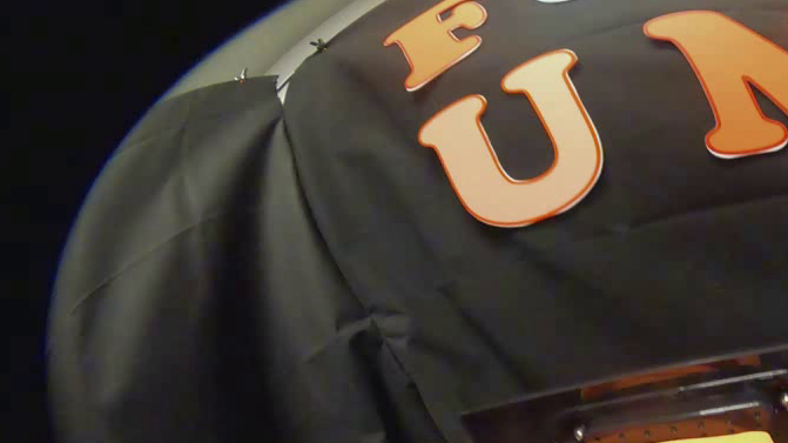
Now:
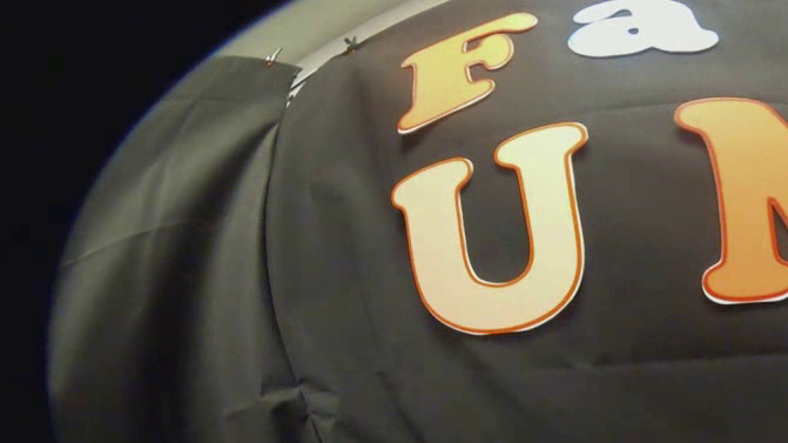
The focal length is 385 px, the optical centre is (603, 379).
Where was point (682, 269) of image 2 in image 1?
[687, 140]
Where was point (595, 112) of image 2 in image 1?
[576, 40]
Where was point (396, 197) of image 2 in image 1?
[423, 138]
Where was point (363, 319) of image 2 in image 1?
[416, 243]
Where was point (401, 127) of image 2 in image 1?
[408, 86]
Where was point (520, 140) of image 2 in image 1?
[520, 71]
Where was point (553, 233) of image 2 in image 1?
[570, 130]
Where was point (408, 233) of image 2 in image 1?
[441, 162]
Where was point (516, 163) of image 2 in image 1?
[522, 88]
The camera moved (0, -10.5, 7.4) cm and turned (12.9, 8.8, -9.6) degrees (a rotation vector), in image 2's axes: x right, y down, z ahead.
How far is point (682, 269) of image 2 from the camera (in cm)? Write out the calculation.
Same point in image 1: (687, 140)
Lens distortion: too large to triangulate
Estimated depth: about 45.3 cm
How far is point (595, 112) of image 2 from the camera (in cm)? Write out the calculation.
Same point in image 1: (576, 40)
Lens distortion: too large to triangulate
Estimated depth: about 39.6 cm
